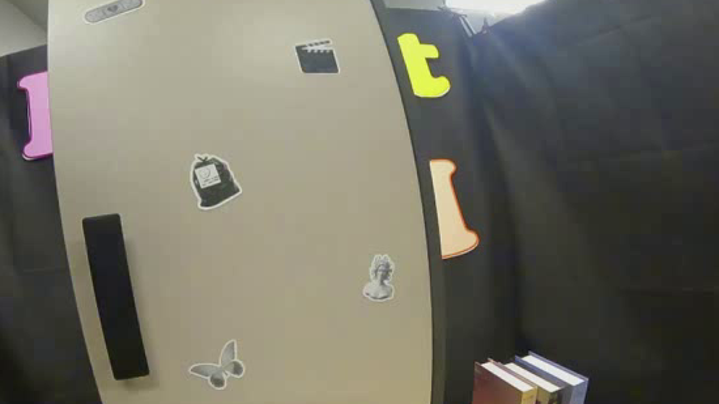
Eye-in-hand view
* **point (106, 152) observed depth:** 26cm
* **est. distance the dark vertical handle located at (117, 298) to point (320, 134):** 22cm
* **camera depth of the dark vertical handle located at (117, 298):** 24cm
* **point (69, 224) z distance from camera:** 24cm
